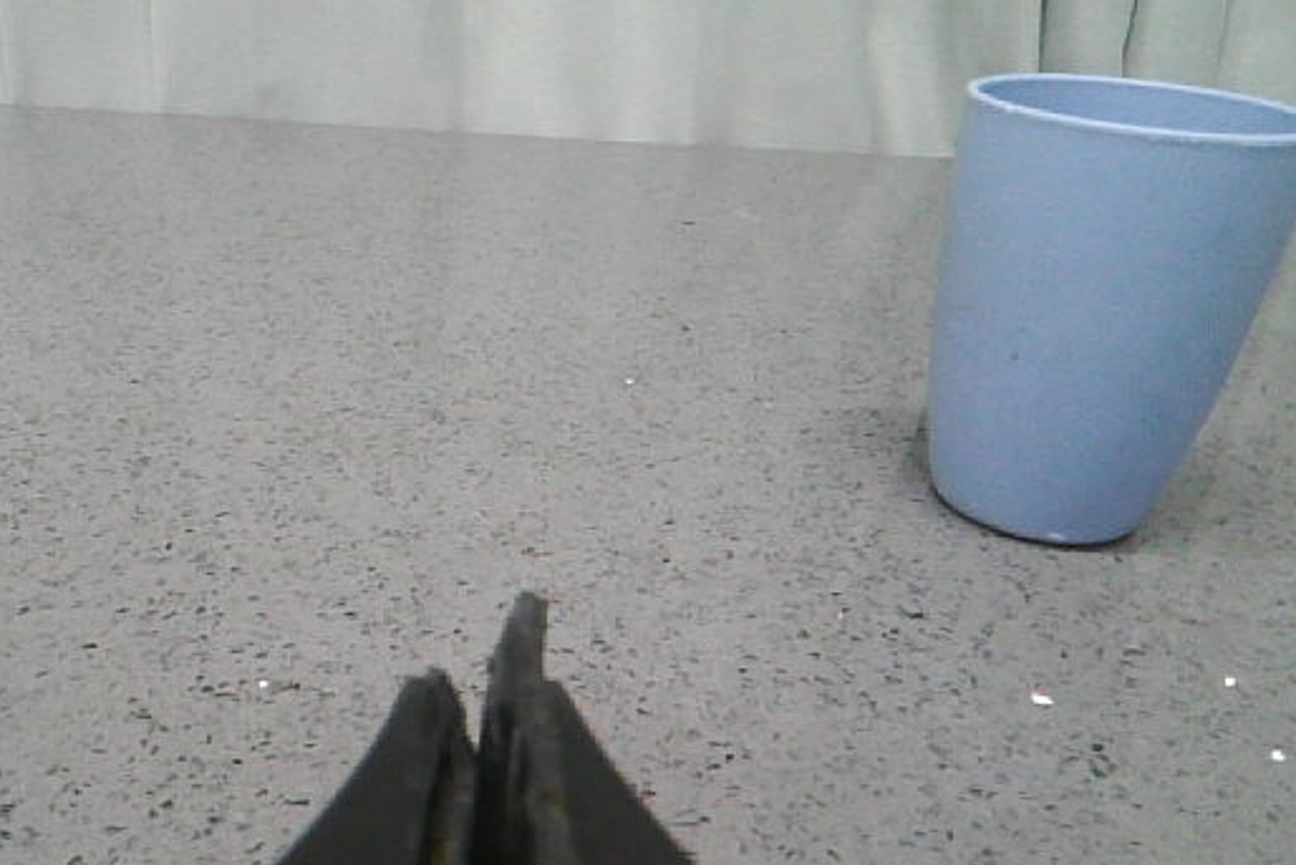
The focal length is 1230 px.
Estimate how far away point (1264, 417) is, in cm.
40.7
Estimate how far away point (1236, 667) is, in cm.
27.5
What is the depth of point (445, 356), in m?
0.421
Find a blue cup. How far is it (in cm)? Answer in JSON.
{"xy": [1095, 306], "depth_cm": 28.3}
